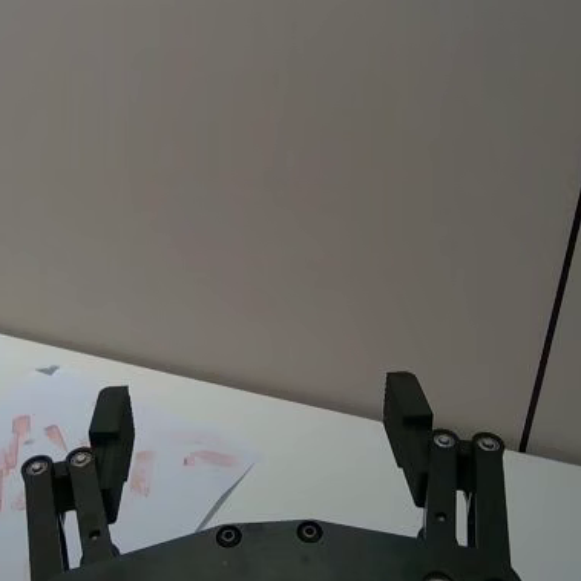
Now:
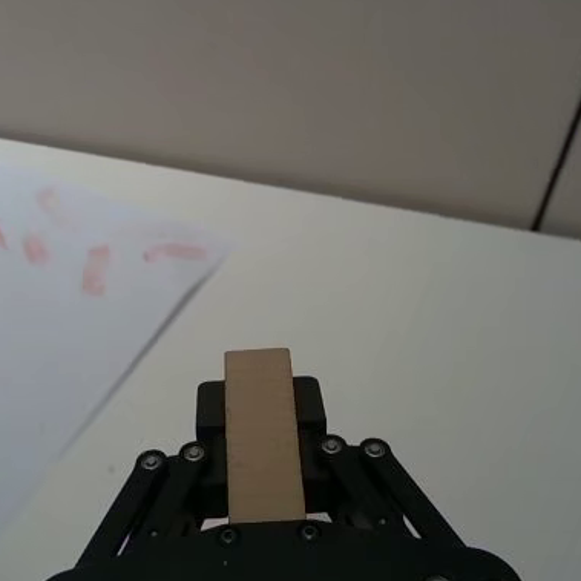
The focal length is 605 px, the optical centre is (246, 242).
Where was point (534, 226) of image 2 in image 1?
[521, 446]
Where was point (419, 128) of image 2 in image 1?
[416, 356]
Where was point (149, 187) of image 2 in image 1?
[188, 399]
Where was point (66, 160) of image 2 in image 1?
[117, 370]
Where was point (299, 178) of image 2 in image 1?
[314, 394]
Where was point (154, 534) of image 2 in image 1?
on the gripper
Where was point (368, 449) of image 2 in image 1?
on the gripper
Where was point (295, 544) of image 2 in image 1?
on the gripper
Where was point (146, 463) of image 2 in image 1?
on the gripper
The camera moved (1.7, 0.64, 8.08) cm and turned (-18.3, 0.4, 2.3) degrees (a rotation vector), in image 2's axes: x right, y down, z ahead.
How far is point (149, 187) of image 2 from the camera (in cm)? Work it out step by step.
Same point in image 1: (188, 399)
Lens distortion: small
Without the rotation = (188, 399) rotated by (18.3, -0.4, -2.3) degrees = (188, 205)
Shift in x = 188 − 149 = 39 px
Pixels from centre = 188 − 246 = -58 px
Depth = (focal length × move right − pixels from centre × move ahead) / shift = (605 × 1.7 − (-58) × 8.08) / 39 = (1028.5 − (-468.64)) / 39 = 1497.14 / 39 = 38.4 cm
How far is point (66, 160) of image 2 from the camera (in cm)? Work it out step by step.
Same point in image 1: (117, 370)
Lens distortion: small
Without the rotation = (117, 370) rotated by (18.3, -0.4, -2.3) degrees = (116, 180)
Shift in x = 116 − 66 = 50 px
Pixels from centre = 116 − 246 = -130 px
Depth = (focal length × move right − pixels from centre × move ahead) / shift = (605 × 1.7 − (-130) × 8.08) / 50 = (1028.5 − (-1050.4)) / 50 = 2078.9 / 50 = 41.6 cm
